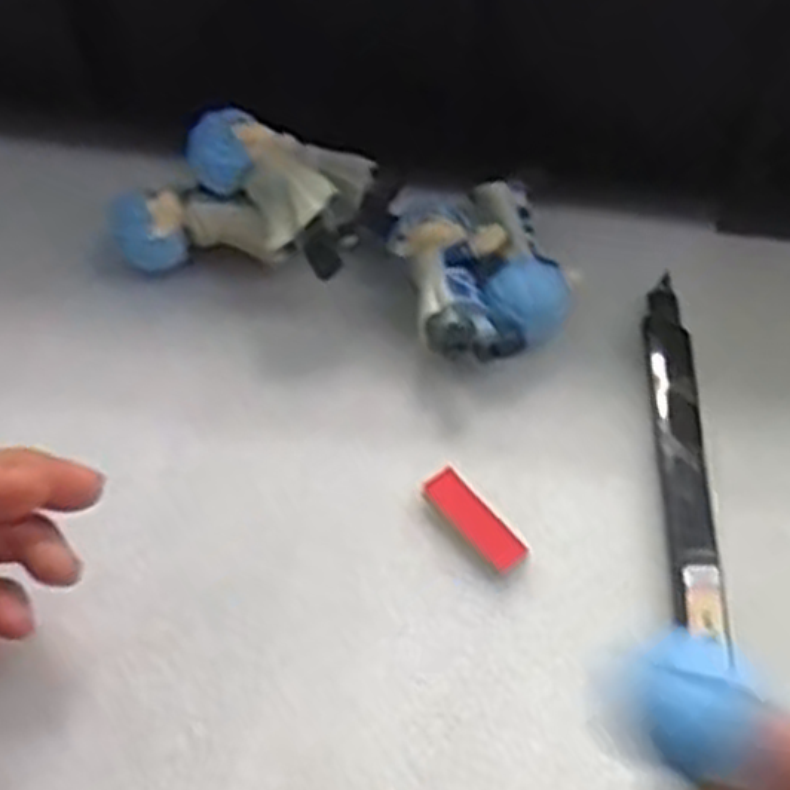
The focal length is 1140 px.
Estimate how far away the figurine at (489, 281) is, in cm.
38.2
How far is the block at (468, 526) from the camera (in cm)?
34.3
